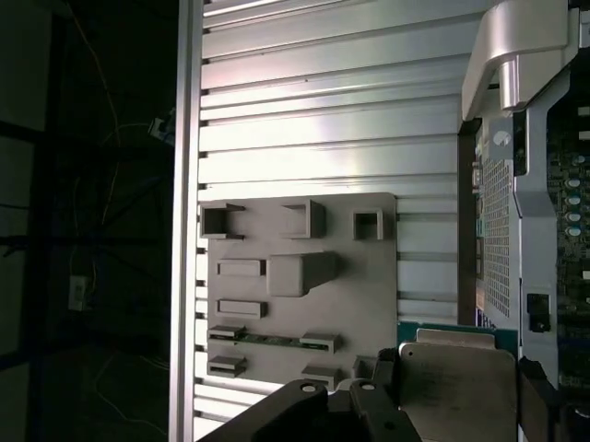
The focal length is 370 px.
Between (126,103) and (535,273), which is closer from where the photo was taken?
(535,273)

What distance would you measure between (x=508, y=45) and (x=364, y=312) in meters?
0.235

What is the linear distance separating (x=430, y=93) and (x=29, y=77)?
168.1 centimetres

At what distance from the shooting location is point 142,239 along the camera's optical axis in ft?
4.591

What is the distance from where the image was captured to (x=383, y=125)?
34.7cm

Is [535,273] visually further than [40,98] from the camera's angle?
No

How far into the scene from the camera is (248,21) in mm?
400

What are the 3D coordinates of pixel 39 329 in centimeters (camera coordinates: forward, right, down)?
(153.9, -108.2, 43.2)

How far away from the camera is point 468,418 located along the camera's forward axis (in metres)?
0.140

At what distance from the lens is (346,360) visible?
34.1cm

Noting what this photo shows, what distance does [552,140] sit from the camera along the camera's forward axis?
0.940ft

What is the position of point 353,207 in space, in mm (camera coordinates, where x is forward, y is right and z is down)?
(346, 57, -19)

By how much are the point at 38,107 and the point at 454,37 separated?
170.6 centimetres

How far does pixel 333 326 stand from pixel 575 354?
192mm

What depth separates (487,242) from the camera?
256mm

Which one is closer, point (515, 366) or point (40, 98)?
point (515, 366)

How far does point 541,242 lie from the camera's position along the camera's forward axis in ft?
0.570
